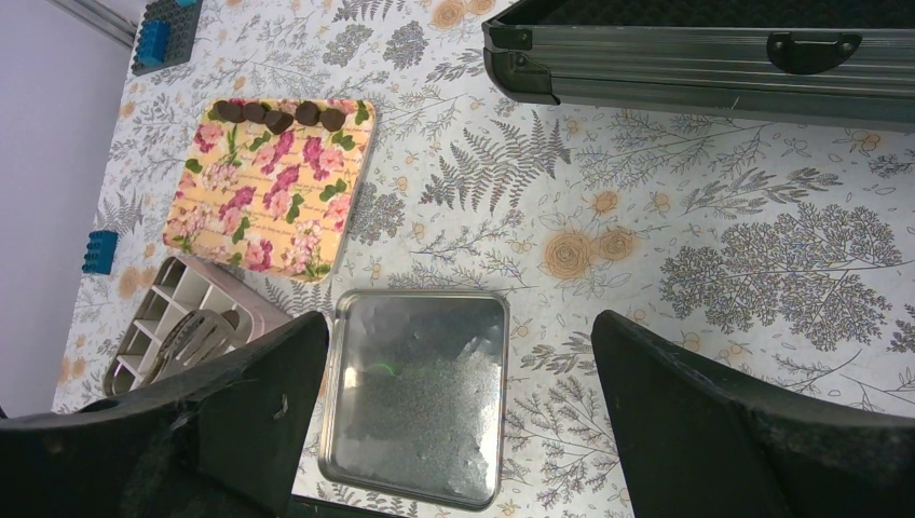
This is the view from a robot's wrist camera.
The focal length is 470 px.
- Where is the silver metal tin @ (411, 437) left-right relative to the gripper fingers, and how far?
- left by 4.6 centimetres
- what's the forward distance to the silver metal tin from the fingertips along the gripper's pointing direction
- about 7.2 centimetres
- How big is the sideways gap from the hand to the black case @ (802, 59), and which way?
- right by 15.4 centimetres
